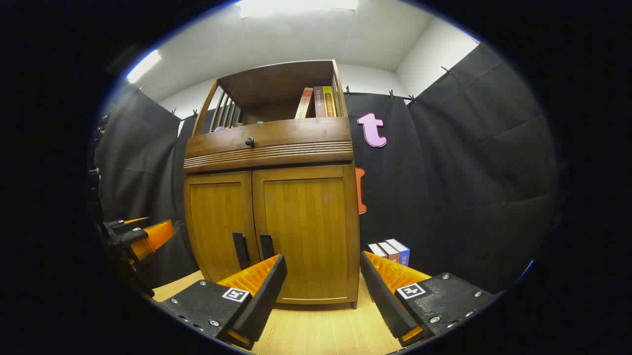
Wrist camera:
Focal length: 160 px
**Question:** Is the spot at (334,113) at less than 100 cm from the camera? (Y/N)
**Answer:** Y

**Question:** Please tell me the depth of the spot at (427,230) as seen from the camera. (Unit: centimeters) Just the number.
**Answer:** 83.6

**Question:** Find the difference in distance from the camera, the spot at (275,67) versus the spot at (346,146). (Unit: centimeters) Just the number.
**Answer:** 11.3

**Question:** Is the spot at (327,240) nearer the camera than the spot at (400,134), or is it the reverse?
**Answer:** spot at (327,240)

